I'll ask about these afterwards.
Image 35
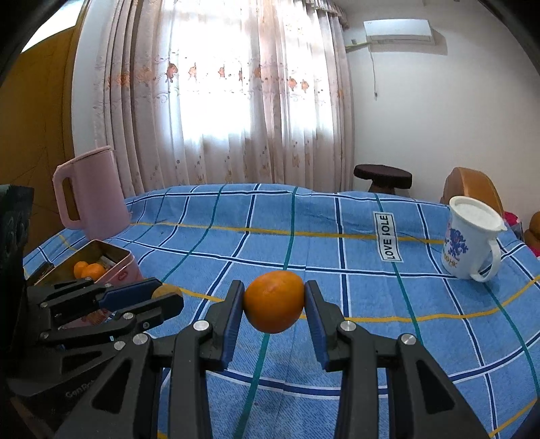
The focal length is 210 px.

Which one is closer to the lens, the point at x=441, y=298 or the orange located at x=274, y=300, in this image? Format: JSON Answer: {"estimate": "orange located at x=274, y=300"}
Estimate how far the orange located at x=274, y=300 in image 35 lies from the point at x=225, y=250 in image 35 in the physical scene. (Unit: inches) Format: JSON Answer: {"estimate_in": 8.8}
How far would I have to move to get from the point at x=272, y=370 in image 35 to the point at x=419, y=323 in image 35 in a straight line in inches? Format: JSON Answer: {"estimate_in": 6.1}
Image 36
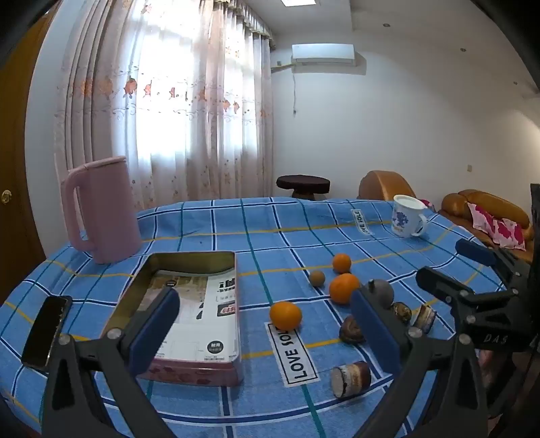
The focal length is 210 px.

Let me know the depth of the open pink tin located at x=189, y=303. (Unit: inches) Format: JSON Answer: {"estimate_in": 10.6}
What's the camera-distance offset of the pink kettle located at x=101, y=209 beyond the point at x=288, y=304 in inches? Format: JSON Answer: {"estimate_in": 3.2}
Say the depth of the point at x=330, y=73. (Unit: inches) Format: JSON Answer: {"estimate_in": 77.4}
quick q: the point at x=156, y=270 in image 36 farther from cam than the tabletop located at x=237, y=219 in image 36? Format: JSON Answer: {"estimate": false}
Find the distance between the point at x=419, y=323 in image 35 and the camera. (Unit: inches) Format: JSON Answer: {"estimate_in": 6.3}
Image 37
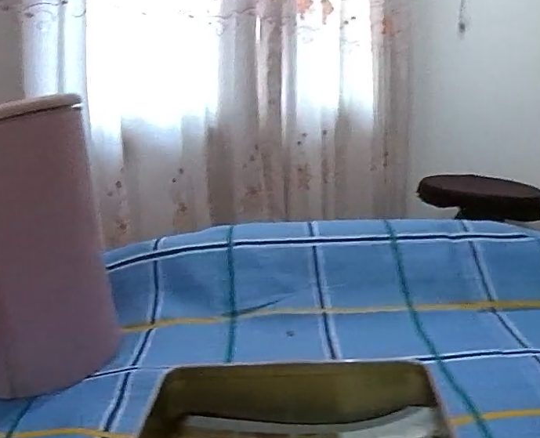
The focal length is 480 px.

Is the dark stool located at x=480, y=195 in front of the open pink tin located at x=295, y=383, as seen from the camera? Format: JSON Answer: {"estimate": false}
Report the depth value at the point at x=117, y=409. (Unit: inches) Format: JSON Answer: {"estimate_in": 11.6}
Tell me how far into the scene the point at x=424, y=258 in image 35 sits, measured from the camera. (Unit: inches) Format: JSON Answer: {"estimate_in": 10.0}
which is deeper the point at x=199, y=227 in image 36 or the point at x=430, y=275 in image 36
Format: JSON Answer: {"estimate": "point at x=199, y=227 in image 36"}
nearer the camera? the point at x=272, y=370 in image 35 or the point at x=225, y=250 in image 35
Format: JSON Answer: {"estimate": "point at x=272, y=370 in image 35"}
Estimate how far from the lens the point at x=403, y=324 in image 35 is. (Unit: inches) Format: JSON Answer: {"estimate_in": 6.4}
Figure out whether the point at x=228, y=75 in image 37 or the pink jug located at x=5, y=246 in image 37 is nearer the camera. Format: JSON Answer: {"estimate": "pink jug located at x=5, y=246 in image 37"}
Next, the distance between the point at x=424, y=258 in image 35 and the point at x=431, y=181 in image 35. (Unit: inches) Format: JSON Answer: {"estimate_in": 85.2}
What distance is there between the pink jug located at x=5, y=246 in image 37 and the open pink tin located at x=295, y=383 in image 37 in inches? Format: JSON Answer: {"estimate_in": 8.9}
